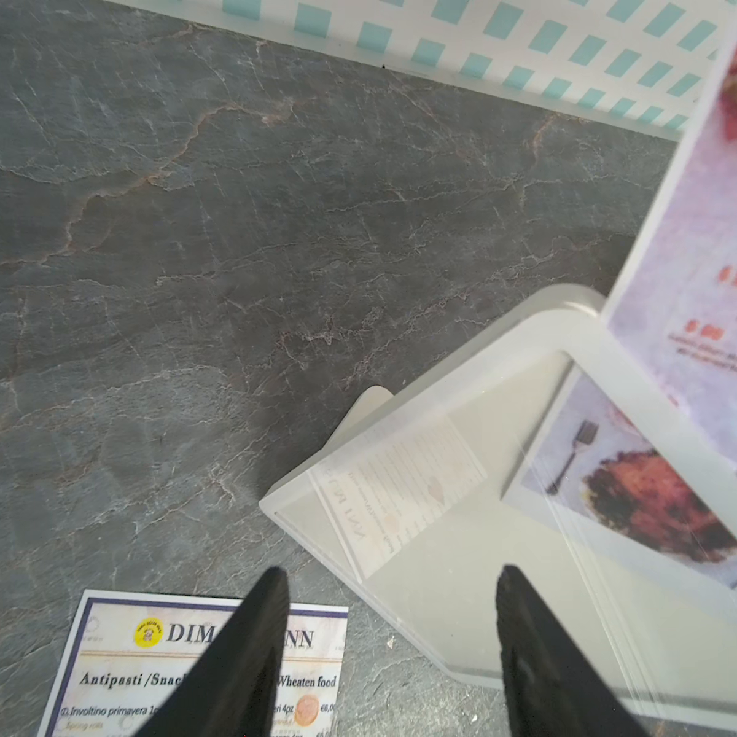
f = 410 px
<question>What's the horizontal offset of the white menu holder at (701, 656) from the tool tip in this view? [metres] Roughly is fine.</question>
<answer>right 0.11 m</answer>
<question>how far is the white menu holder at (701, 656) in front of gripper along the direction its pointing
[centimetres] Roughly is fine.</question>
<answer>around 2 cm</answer>
